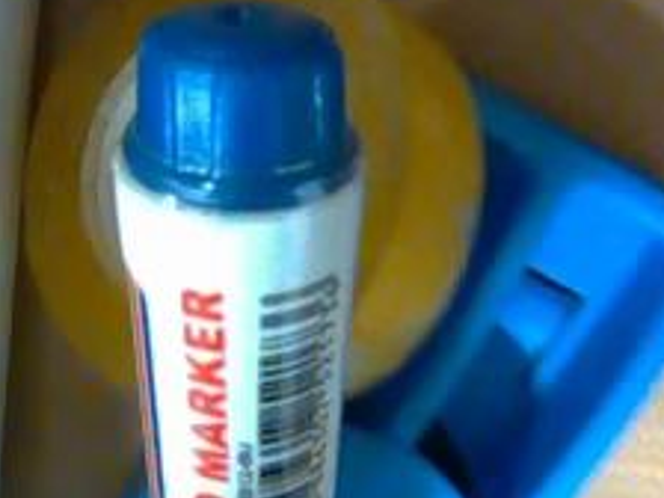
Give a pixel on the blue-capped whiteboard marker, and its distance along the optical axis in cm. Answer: 241,360, 6.2 centimetres
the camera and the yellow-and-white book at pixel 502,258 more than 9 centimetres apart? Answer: I don't see a yellow-and-white book.
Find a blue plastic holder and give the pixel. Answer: 597,324
